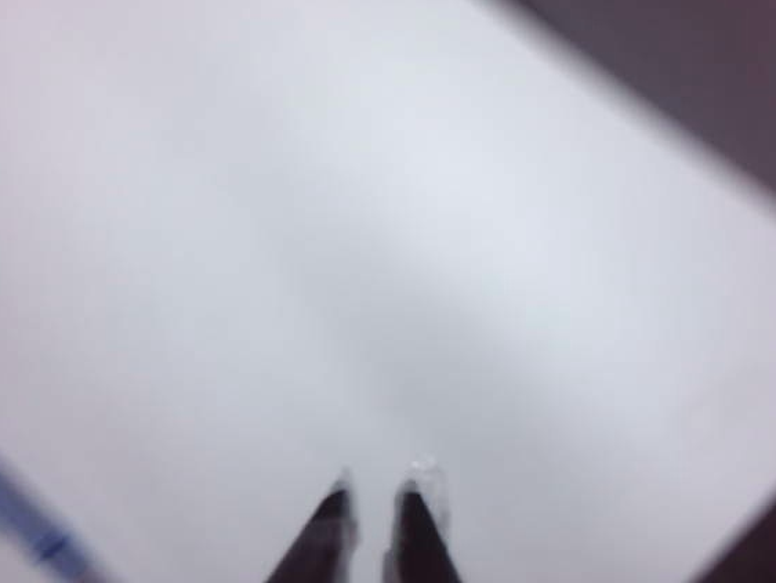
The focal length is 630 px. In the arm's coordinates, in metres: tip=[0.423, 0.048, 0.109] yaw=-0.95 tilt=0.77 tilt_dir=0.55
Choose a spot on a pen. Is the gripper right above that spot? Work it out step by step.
Pen: at (14, 513)
Spot straight below the gripper: (376, 430)
Gap right in the picture ≈ -0.133 m
Gap up in the picture ≈ -0.031 m
Picture right, in the arm's axes = (cos(yaw), sin(yaw)) = (cos(-0.95), sin(-0.95)) = (0.582, -0.813)
Picture up, in the arm's axes = (-sin(yaw), cos(yaw)) = (0.813, 0.582)
Move = gap right × picture right + gap up × picture up = -0.133 × (0.582, -0.813) + (-0.031) × (0.813, 0.582) = (-0.103, 0.090) m
New position = tip + move = (0.423, 0.048) + (-0.103, 0.090) = (0.320, 0.138) m
Distance to move = √((-0.103)² + 0.090²) = 0.137 m
Lined up (within 0.02 m)? 0.137 ≥ 0.02, so no
